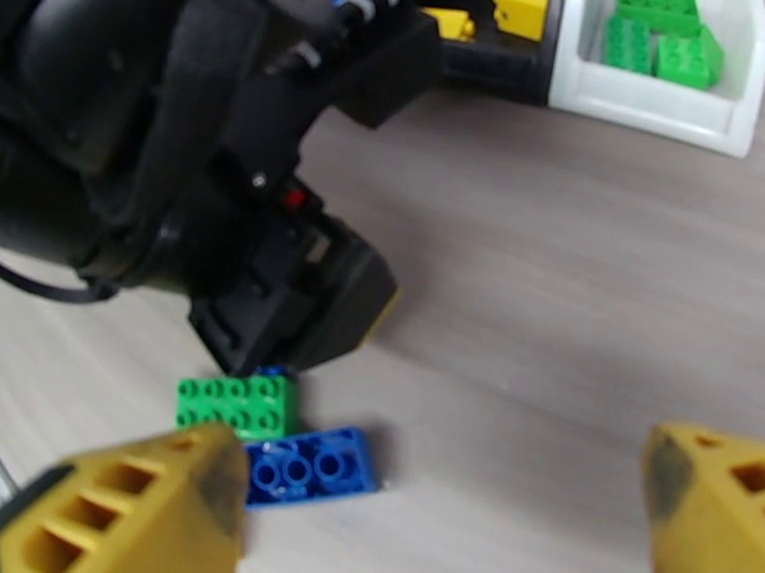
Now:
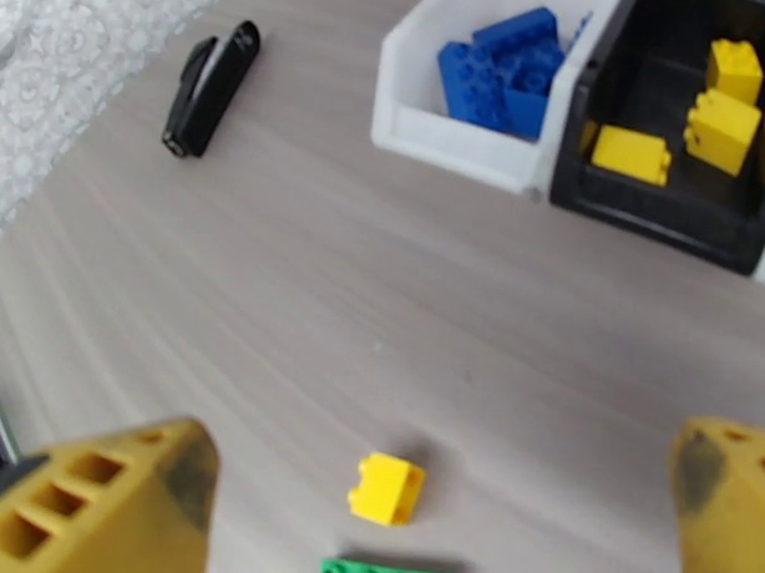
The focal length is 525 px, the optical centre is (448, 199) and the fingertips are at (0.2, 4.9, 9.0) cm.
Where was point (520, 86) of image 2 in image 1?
out of view
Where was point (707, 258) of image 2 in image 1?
[508, 96]
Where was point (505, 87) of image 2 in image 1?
out of view
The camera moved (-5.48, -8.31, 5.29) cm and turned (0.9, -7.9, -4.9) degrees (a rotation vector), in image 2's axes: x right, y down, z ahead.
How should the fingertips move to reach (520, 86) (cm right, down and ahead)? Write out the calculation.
Same point in image 1: out of view, so can't triangulate
Estimated depth ≈ 32.4 cm
Right of the camera = (x − centre x) × depth / focal length = (520 − 448) × 32.4 / 525 = 4.4 cm
Down from the camera = (y − centre y) × depth / focal length = (86 − 199) × 32.4 / 525 = -7.0 cm
From the fingertips = (right, down, depth) − fingertips = (4.4, -7.0, 32.4) − (0.2, 4.9, 9.0) = (4.2, -11.9, 23.4) cm
Between the fingers? no
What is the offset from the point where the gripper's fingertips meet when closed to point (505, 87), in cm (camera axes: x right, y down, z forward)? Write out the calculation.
Same point in image 1: out of view, so can't triangulate
Estimated depth ≈ 31.3 cm
Right of the camera = (x − centre x) × depth / focal length = (505 − 448) × 31.3 / 525 = 3.4 cm
Down from the camera = (y − centre y) × depth / focal length = (87 − 199) × 31.3 / 525 = -6.7 cm
From the fingertips = (right, down, depth) − fingertips = (3.4, -6.7, 31.3) − (0.2, 4.9, 9.0) = (3.2, -11.6, 22.3) cm
Between the fingers? no
